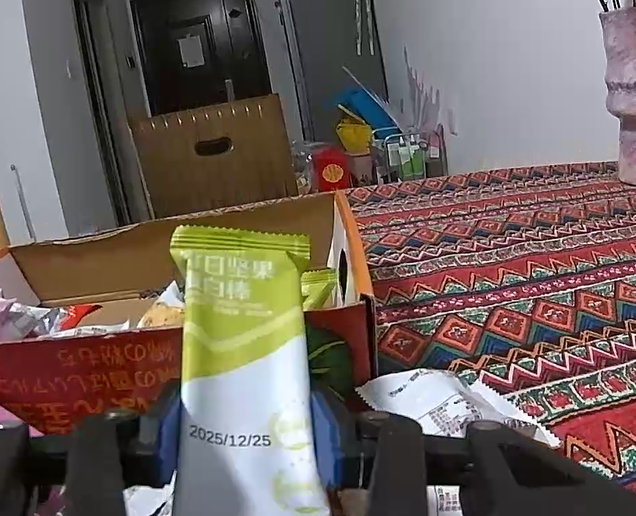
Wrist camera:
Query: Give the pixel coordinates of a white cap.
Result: I don't see a white cap.
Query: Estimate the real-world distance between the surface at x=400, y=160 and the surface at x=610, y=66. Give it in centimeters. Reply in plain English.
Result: The surface at x=400, y=160 and the surface at x=610, y=66 are 146 centimeters apart.
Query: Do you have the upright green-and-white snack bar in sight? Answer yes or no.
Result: yes
